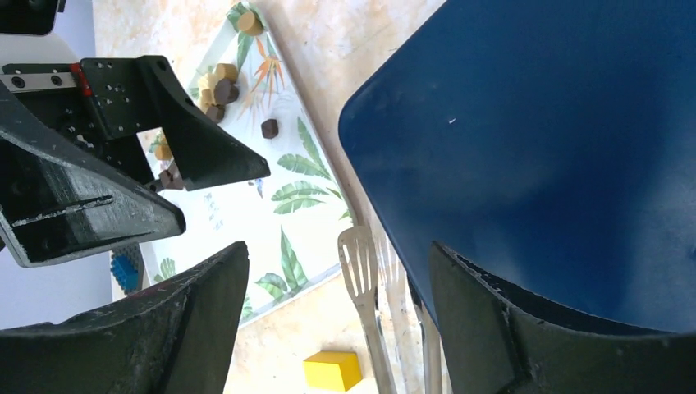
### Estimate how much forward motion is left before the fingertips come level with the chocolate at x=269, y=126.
Approx. 211 mm.

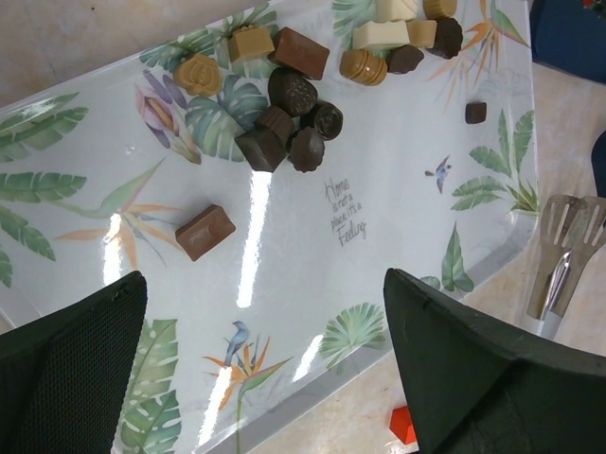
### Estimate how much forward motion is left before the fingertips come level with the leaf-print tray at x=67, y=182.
Approx. 92 mm.

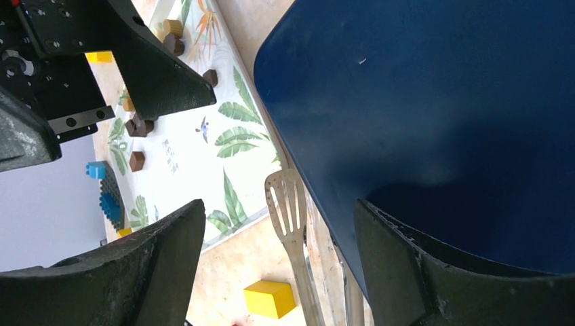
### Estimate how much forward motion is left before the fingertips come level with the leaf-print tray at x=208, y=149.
Approx. 163 mm.

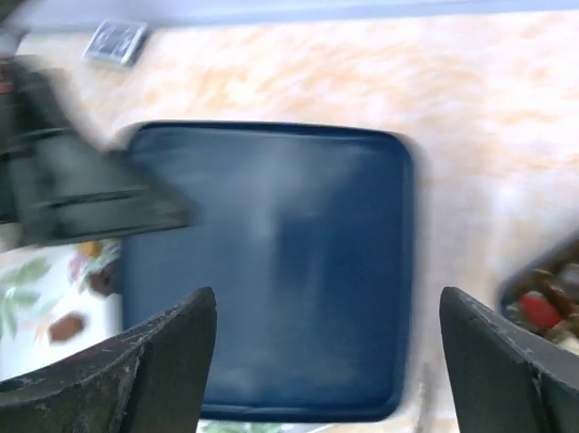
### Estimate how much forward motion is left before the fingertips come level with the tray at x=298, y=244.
Approx. 100 mm.

